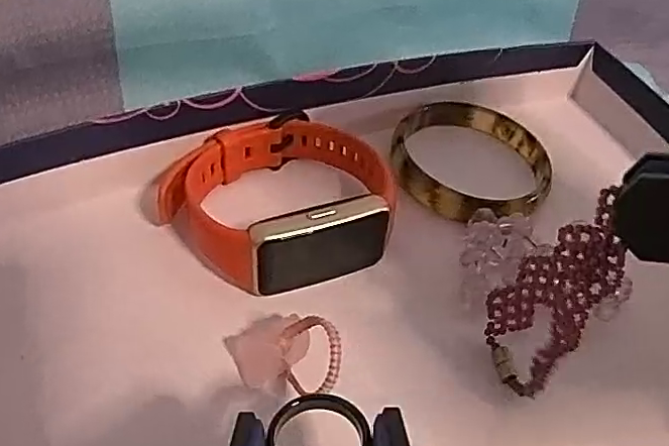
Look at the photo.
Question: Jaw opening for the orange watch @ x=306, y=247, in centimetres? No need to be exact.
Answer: Roughly 7 centimetres.

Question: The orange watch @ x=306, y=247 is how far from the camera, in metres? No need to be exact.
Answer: It's roughly 0.17 metres from the lens.

